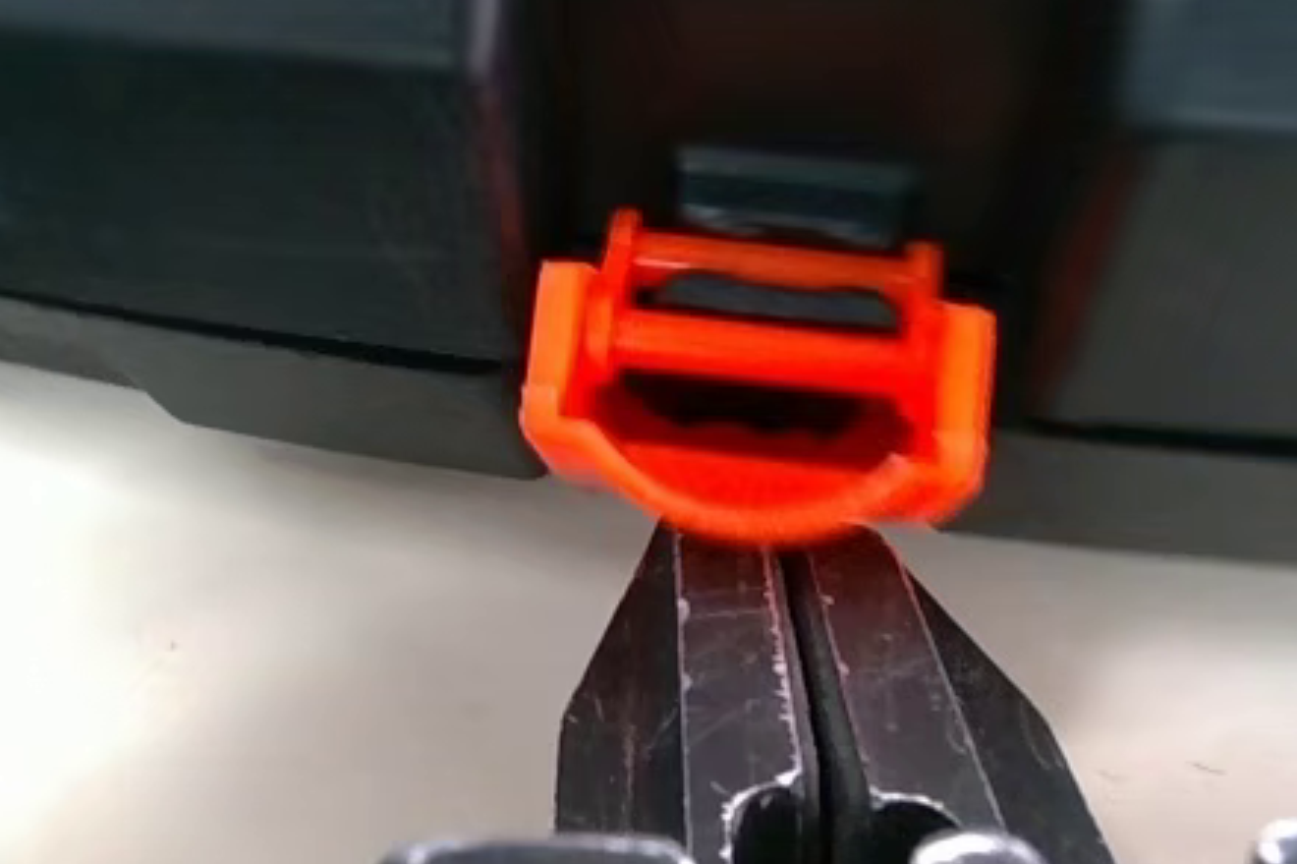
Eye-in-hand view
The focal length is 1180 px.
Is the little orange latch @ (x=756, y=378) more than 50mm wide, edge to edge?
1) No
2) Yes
1
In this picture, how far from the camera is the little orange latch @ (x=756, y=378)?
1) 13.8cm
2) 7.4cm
2
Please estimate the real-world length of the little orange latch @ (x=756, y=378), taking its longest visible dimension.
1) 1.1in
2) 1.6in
1
